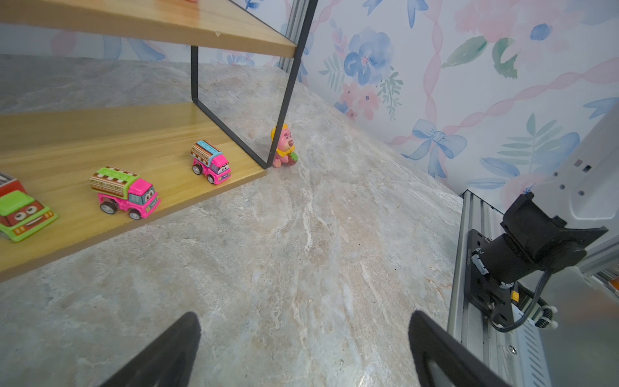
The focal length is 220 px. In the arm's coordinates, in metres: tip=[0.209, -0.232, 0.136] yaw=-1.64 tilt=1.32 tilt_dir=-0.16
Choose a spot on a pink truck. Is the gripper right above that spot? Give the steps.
Pink truck: pixel (211, 164)
Where the gripper would land: (251, 386)
Error right in the picture ≈ -0.092 m
Error up in the picture ≈ 0.195 m
Picture right, in the arm's axes = (cos(yaw), sin(yaw)) = (cos(-1.64), sin(-1.64)) = (-0.069, -0.998)
Picture up, in the arm's axes = (-sin(yaw), cos(yaw)) = (0.998, -0.069)
Move = error right × picture right + error up × picture up = -0.092 × (-0.069, -0.998) + 0.195 × (0.998, -0.069) = (0.201, 0.078) m
Target = tip + move = (0.209, -0.232) + (0.201, 0.078) = (0.410, -0.154) m
Length of the move = √(0.201² + 0.078²) = 0.216 m
Lined up (within 0.02 m)? 0.216 ≥ 0.02, so no
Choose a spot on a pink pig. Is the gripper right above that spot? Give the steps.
Pink pig: pixel (284, 152)
Where the gripper would land: (251, 386)
Error right in the picture ≈ 0.001 m
Error up in the picture ≈ 0.286 m
Picture right, in the arm's axes = (cos(yaw), sin(yaw)) = (cos(-1.64), sin(-1.64)) = (-0.069, -0.998)
Picture up, in the arm's axes = (-sin(yaw), cos(yaw)) = (0.998, -0.069)
Move = error right × picture right + error up × picture up = 0.001 × (-0.069, -0.998) + 0.286 × (0.998, -0.069) = (0.285, -0.021) m
Target = tip + move = (0.209, -0.232) + (0.285, -0.021) = (0.494, -0.253) m
Length of the move = √(0.285² + (-0.021)²) = 0.286 m
Lined up (within 0.02 m)? 0.286 ≥ 0.02, so no
